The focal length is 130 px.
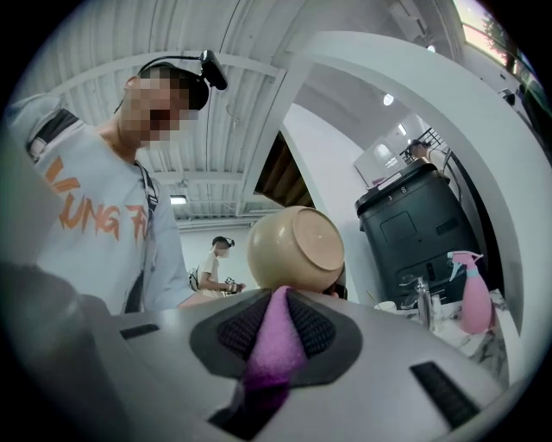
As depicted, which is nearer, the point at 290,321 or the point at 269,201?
the point at 290,321

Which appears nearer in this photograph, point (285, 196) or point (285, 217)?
point (285, 217)

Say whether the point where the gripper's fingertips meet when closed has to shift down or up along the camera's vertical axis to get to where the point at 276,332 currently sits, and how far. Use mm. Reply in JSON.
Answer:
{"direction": "down", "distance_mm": 28}

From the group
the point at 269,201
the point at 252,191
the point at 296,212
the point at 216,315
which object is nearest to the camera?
the point at 216,315

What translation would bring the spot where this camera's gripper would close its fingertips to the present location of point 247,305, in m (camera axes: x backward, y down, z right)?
(0.028, 0.001, -0.014)

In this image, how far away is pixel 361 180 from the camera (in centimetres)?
149.7

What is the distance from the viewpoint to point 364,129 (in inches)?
116.81

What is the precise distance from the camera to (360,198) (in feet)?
2.111

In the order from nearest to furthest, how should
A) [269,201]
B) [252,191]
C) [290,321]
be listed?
[290,321]
[252,191]
[269,201]

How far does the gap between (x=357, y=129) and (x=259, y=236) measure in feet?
15.135

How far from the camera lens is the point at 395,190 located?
20.16 inches

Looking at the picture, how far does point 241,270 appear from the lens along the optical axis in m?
3.192

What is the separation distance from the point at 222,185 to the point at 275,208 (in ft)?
4.720

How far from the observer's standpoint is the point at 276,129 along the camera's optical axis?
4.657 ft

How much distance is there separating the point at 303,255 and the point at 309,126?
2.216 m

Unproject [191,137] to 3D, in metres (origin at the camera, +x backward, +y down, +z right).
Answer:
(-1.387, -1.193, -1.181)

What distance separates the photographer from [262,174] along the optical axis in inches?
88.51

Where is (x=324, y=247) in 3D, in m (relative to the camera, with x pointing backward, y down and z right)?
(-0.119, 0.021, 0.044)

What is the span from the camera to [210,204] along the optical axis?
2.816m

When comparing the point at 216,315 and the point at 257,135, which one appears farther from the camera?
the point at 257,135

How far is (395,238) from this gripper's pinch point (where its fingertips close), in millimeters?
717

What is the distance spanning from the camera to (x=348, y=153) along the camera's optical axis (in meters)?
1.828

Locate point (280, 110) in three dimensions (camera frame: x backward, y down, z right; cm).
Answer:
(-118.8, -129.7, 2.4)

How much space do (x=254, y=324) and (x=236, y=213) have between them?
3.135 meters

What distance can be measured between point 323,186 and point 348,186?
42.4cm

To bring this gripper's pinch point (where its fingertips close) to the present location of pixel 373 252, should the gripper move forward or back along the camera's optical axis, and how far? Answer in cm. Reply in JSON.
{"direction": "forward", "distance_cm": 54.3}

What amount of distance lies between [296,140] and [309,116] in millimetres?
1516
